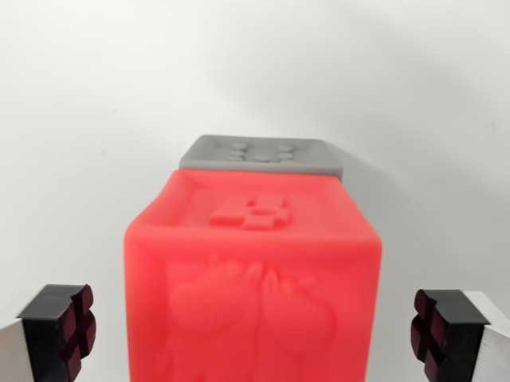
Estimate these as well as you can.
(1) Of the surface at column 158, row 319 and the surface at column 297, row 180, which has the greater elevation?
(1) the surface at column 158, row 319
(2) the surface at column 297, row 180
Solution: (1)
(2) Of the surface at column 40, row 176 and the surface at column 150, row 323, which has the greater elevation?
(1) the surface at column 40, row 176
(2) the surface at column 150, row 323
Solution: (2)
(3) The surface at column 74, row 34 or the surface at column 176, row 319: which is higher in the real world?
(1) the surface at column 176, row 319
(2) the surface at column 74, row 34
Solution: (1)
